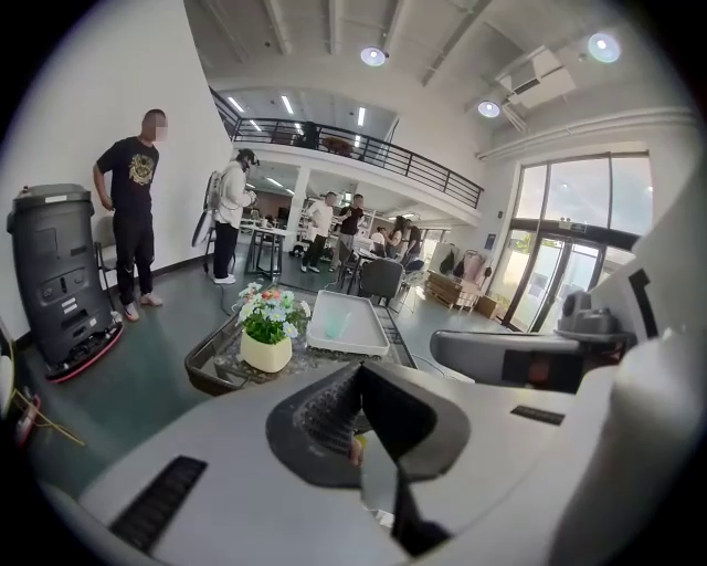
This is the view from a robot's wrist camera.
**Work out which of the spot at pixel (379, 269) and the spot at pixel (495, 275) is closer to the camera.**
the spot at pixel (379, 269)

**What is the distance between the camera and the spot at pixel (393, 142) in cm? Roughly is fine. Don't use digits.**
four hundred one centimetres

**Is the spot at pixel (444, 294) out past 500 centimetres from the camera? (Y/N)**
N

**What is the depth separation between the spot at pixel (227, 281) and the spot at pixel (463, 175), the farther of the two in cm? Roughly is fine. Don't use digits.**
two hundred forty-six centimetres

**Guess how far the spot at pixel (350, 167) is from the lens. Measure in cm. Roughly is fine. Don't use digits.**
three hundred seventy-nine centimetres

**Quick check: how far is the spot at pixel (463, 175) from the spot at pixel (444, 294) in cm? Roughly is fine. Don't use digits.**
four hundred five centimetres

